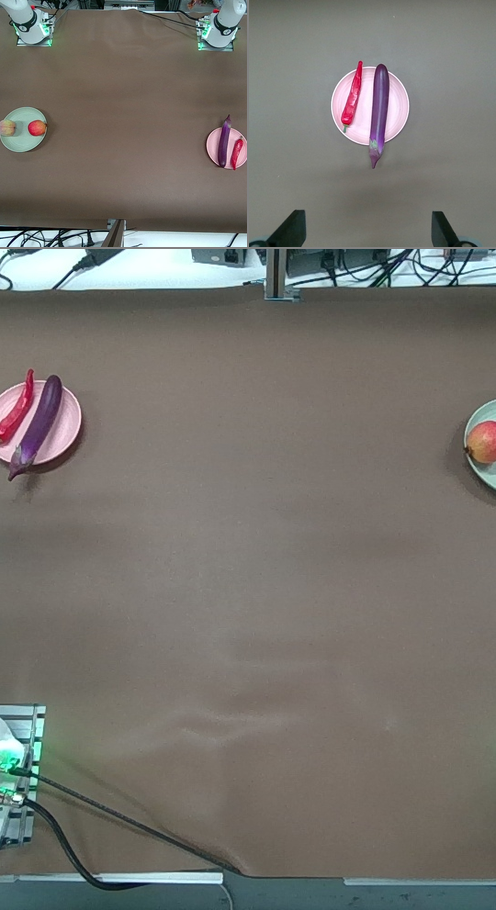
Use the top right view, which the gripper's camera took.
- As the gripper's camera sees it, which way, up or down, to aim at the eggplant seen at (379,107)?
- Up, as the camera sees it.
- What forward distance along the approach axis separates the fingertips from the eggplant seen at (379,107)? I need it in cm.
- Approx. 34.4 cm.
